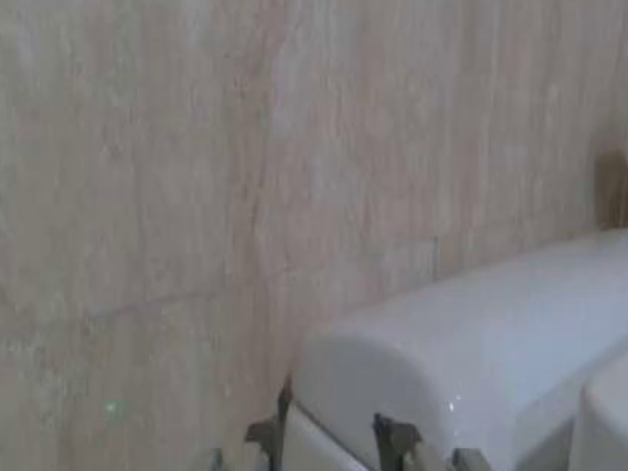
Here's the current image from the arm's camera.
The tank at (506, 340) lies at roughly 30.4 cm from the camera.
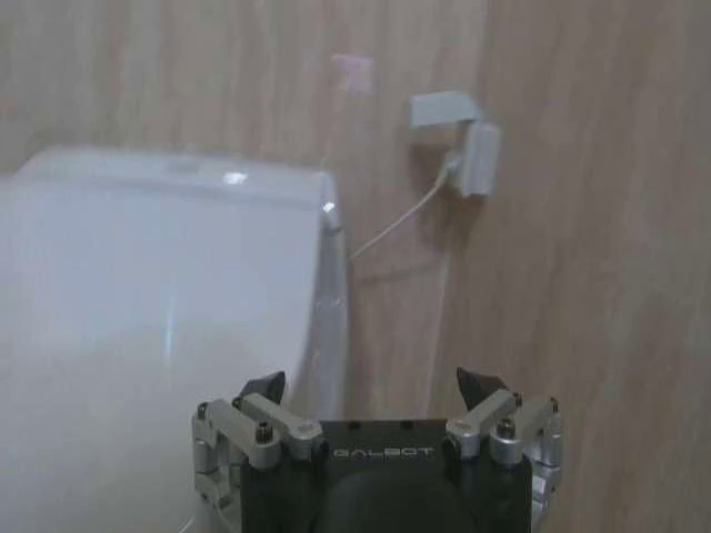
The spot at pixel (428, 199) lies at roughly 73.4 cm from the camera.
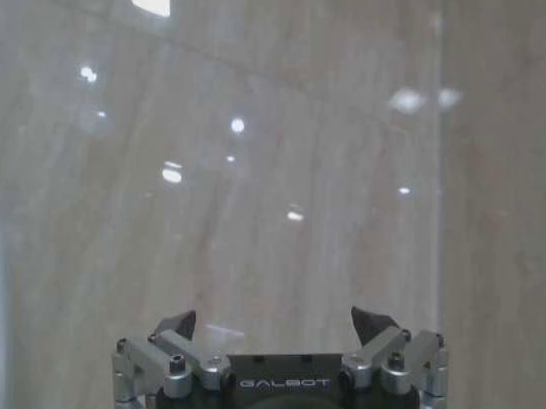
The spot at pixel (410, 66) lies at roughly 68.7 cm from the camera.
